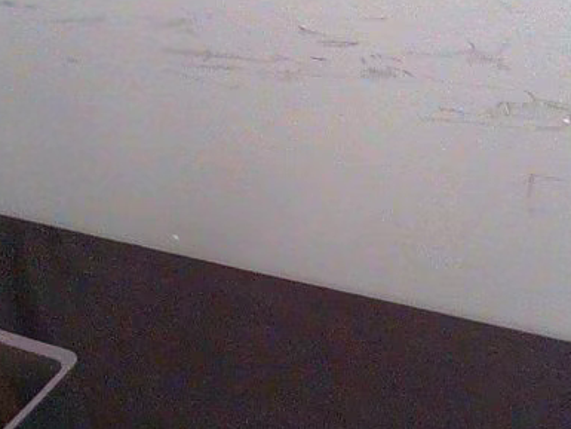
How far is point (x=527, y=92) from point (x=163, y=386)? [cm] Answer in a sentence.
From point (x=527, y=92) to point (x=163, y=386) it is 28.5 centimeters.
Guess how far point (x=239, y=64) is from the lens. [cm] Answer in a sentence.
In camera coordinates, point (x=239, y=64) has a depth of 41.3 centimeters.
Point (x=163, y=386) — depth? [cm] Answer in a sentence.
Measured from the camera, point (x=163, y=386) is 33.4 centimeters away.
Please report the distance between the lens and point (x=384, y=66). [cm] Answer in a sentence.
From the viewpoint of this photo, point (x=384, y=66) is 38.9 centimeters away.
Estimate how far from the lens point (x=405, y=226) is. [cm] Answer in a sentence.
Point (x=405, y=226) has a depth from the camera of 42.7 centimeters.
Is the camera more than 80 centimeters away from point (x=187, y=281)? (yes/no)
no
